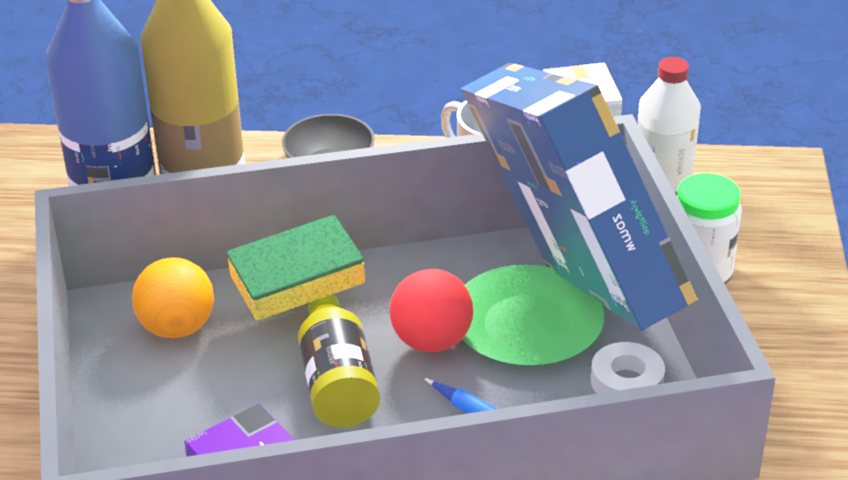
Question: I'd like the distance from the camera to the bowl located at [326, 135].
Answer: 1.82 meters

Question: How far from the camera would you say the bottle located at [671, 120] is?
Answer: 1.66 meters

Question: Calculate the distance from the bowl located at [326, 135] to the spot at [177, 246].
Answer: 0.27 meters

